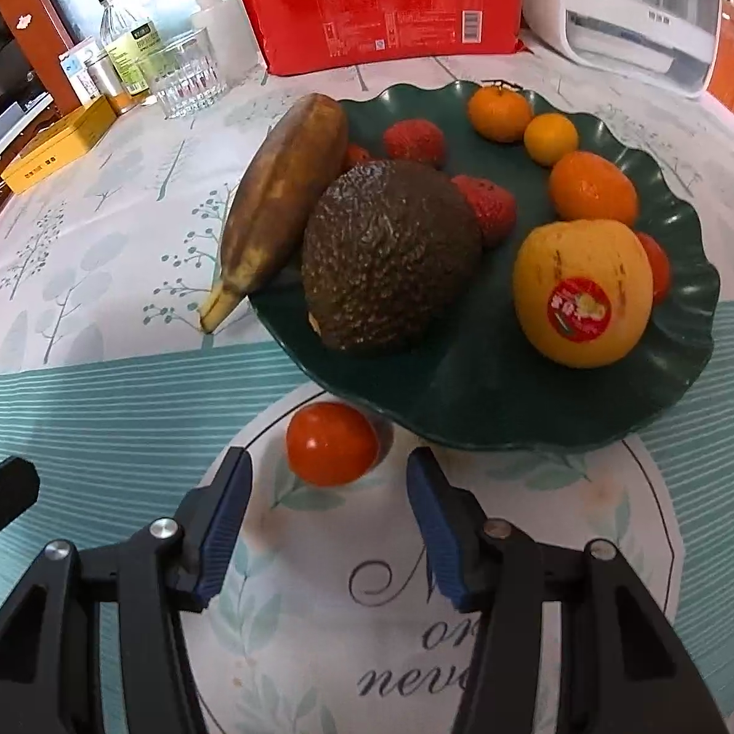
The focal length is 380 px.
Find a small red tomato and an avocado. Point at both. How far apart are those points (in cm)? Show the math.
Small red tomato: at (332, 446), depth: about 11.3 cm
Avocado: at (390, 251), depth: about 10.3 cm
Difference across the image: about 6.0 cm
Depth difference = 11.3 - 10.3 = 1.0 cm
Total distance = sqrt(difference across the image^2 + depth difference^2) = sqrt(6.0^2 + 1.0^2) = 6.1 cm
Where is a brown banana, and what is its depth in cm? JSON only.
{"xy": [302, 154], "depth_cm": 12.5}
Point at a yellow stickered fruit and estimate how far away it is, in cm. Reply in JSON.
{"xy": [582, 276], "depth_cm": 8.8}
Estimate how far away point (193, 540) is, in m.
0.074
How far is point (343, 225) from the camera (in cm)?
10.8
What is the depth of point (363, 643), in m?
0.100
